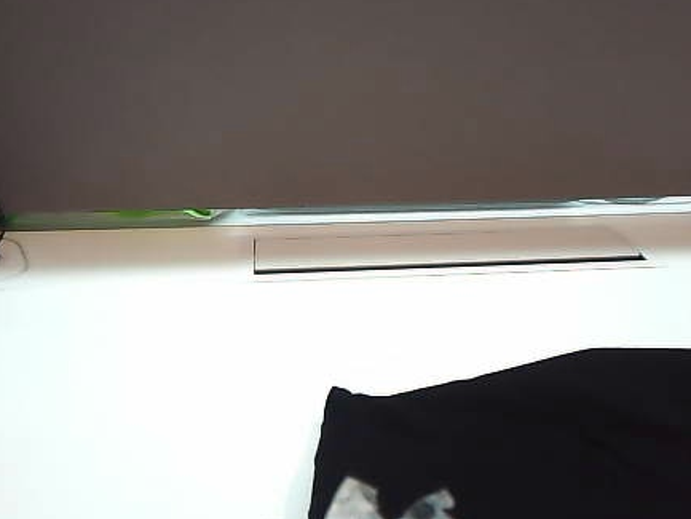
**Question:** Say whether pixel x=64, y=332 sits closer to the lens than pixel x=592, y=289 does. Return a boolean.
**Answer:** true

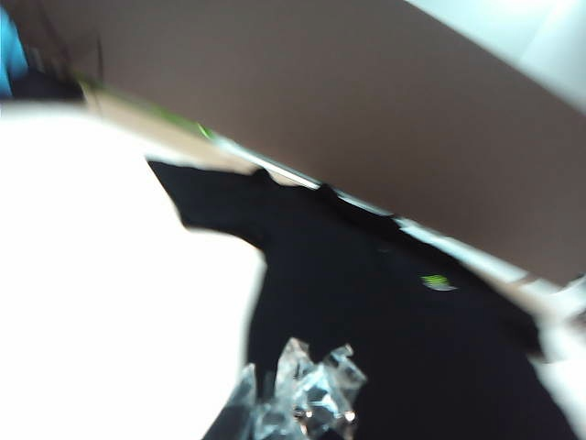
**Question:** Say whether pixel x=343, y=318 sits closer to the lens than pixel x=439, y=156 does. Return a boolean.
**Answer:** true

